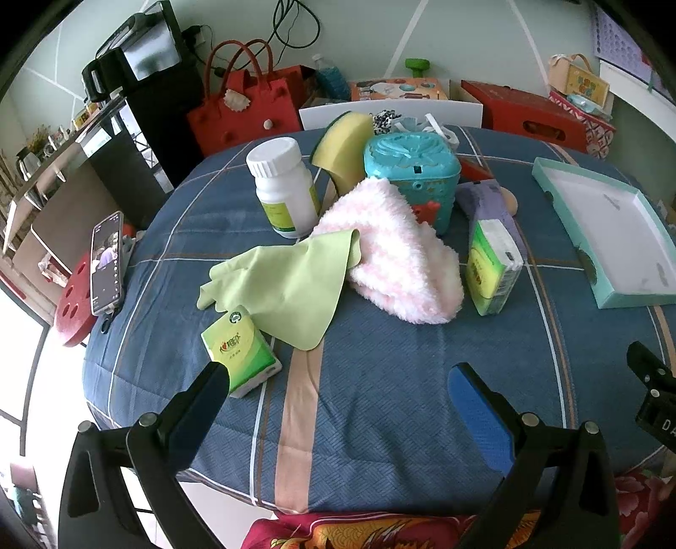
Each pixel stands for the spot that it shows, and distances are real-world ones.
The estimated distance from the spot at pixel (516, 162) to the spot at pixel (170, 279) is 0.525 m.
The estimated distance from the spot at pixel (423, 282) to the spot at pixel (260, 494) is 0.192 m.
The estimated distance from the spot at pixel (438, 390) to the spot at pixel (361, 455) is 0.070 m.
